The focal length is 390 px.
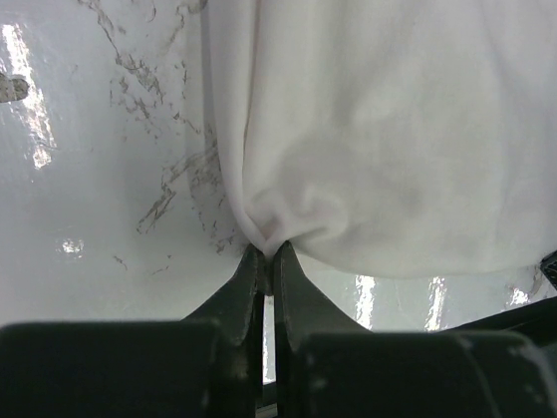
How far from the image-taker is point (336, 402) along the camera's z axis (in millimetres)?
31

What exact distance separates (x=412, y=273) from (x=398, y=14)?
101mm

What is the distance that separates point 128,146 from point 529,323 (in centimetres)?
25.9

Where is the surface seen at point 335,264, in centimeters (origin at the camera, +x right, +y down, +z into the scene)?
(2.3, 2.2, 15.7)

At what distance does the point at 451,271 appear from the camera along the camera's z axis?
0.174m

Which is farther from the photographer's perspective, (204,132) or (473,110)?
(473,110)

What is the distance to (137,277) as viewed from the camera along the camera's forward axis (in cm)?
14.1

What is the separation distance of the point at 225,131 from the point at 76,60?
1.84 inches

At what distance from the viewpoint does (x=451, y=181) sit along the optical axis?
0.157m

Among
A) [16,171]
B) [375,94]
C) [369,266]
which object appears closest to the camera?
[16,171]

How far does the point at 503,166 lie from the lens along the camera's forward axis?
164 mm

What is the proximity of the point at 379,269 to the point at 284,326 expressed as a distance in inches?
3.61

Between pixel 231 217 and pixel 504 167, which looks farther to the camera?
pixel 504 167

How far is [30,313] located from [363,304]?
0.448 feet

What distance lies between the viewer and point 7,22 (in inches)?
3.91

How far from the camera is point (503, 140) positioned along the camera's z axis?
16.0cm

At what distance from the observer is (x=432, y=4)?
0.429 feet

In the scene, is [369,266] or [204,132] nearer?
[204,132]

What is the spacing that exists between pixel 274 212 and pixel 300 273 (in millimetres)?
32

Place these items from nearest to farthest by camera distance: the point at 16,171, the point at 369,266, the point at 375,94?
the point at 16,171 < the point at 375,94 < the point at 369,266

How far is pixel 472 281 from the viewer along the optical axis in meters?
0.208

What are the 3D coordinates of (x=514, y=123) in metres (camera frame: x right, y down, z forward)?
(0.097, -0.035, 0.160)

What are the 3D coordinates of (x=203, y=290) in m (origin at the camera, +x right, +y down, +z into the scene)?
(-0.029, 0.032, 0.153)
